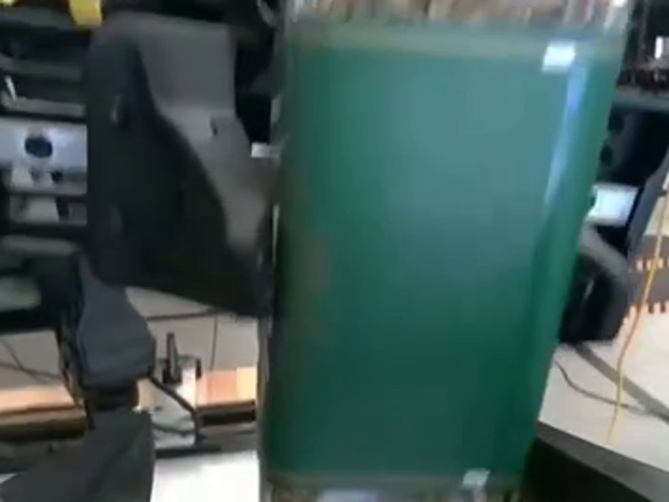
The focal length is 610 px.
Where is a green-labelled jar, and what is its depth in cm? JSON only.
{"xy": [448, 85], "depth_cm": 7.3}
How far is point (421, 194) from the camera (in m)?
0.077
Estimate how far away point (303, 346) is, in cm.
8.4
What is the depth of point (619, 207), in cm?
16.9
